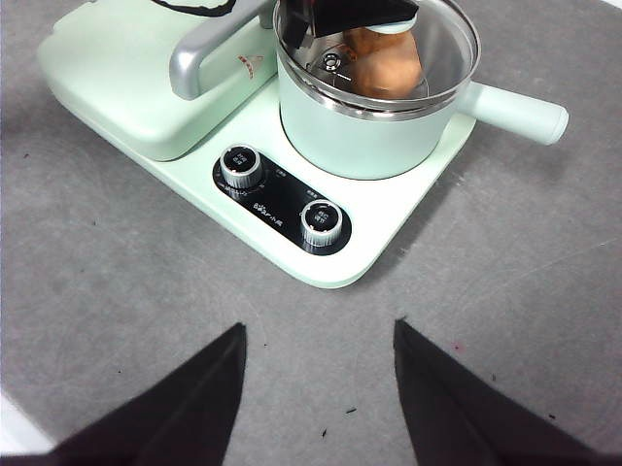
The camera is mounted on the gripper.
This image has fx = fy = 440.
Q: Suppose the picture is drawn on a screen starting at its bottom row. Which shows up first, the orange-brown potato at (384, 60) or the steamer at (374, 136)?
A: The steamer
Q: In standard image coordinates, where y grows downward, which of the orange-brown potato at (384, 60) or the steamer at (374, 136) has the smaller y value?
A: The orange-brown potato
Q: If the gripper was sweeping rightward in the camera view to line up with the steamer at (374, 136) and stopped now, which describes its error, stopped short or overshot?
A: Stopped short
